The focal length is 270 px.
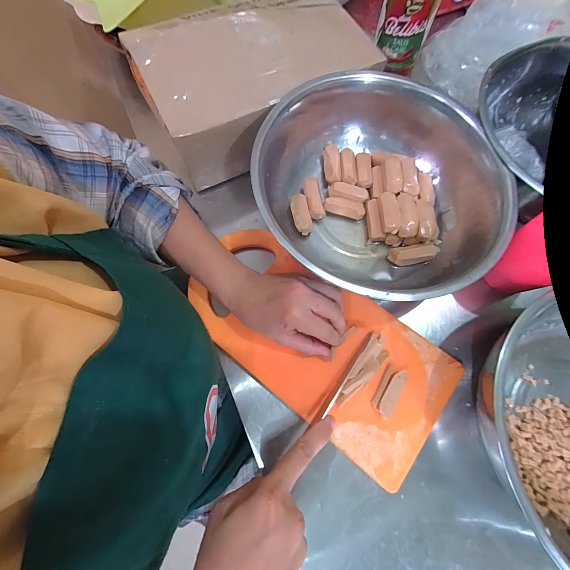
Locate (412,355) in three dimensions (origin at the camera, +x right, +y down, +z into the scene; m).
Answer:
(0.134, 0.074, 0.284)

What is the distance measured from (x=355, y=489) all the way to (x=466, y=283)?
0.713 feet

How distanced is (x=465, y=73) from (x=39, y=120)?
52.5cm

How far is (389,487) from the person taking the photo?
0.249 meters

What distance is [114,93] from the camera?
0.618 m

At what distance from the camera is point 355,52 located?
0.298m

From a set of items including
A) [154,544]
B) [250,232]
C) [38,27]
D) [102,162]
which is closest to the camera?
[154,544]

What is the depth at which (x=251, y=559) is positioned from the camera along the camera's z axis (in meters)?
0.161

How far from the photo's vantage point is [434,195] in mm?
336

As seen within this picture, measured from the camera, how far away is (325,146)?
348 millimetres

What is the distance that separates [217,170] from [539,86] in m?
0.454

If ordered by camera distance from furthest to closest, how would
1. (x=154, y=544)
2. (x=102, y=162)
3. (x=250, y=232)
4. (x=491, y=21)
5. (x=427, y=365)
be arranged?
(x=491, y=21), (x=250, y=232), (x=427, y=365), (x=102, y=162), (x=154, y=544)

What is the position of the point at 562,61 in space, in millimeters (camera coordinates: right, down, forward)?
(358, -288, 347)

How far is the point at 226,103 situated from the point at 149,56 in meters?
0.083

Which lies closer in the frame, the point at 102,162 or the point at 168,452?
the point at 168,452

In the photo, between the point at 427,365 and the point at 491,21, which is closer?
the point at 427,365

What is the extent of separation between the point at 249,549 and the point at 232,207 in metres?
0.335

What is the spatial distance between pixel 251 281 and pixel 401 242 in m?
0.184

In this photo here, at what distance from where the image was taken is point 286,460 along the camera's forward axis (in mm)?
199

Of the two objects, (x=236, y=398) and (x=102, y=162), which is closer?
(x=102, y=162)

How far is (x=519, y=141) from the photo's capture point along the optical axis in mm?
322

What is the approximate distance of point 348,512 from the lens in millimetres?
250

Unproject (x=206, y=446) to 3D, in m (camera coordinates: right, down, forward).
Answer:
(-0.067, 0.137, 0.229)
